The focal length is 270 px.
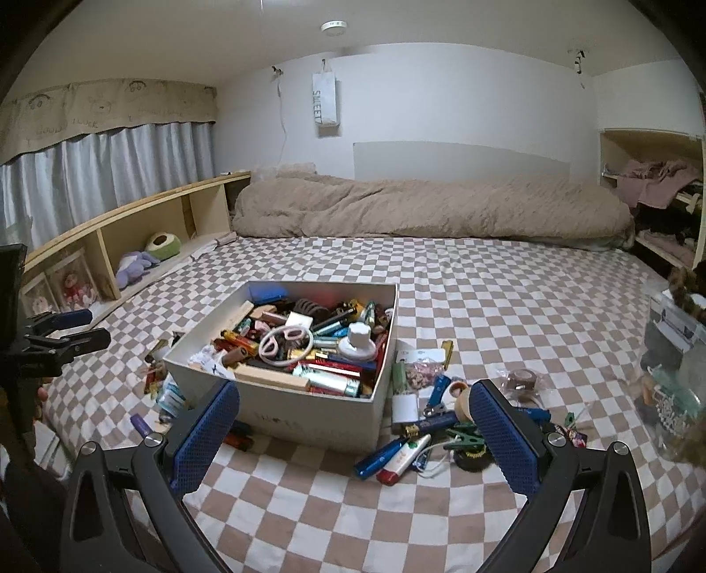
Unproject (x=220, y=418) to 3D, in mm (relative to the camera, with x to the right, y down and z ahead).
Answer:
(-51, 43, 86)

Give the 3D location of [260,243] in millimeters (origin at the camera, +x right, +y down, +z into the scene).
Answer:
(-411, -259, 1109)

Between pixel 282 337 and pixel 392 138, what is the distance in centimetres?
119.8

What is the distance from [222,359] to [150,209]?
108.1 centimetres

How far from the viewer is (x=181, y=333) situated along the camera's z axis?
0.53m

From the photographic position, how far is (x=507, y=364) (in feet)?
1.36

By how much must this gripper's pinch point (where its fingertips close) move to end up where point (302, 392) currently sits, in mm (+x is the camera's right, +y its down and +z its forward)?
(-55, 56, 135)

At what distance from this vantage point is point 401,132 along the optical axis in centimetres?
114.4

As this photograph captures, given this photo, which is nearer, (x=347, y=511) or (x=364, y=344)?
(x=347, y=511)

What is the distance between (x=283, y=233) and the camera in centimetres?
114.4

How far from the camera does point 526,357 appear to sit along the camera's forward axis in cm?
42.0

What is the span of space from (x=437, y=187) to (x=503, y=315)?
75.1 centimetres

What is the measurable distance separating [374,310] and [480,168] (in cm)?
113.7

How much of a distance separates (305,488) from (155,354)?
39.9cm

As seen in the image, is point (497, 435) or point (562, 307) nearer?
point (497, 435)

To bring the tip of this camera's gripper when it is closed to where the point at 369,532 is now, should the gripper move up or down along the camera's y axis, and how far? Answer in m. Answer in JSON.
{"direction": "down", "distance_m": 0.200}

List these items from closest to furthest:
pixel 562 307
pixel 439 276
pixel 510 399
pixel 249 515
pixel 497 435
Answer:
1. pixel 497 435
2. pixel 249 515
3. pixel 510 399
4. pixel 562 307
5. pixel 439 276

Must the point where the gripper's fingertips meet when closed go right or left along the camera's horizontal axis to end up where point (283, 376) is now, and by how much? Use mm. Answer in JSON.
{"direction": "left", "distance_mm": 86}

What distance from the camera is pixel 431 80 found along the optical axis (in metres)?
0.97

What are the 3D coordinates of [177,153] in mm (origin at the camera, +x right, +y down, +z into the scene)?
(-946, -791, 1048)

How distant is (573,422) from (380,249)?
817 millimetres

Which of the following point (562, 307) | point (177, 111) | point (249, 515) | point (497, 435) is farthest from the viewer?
point (177, 111)

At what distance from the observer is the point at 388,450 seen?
29.7cm

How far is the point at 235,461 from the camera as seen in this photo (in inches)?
11.30

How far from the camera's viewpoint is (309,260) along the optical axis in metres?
0.92

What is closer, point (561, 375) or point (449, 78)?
point (561, 375)

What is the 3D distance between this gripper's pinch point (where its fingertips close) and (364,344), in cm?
22.2
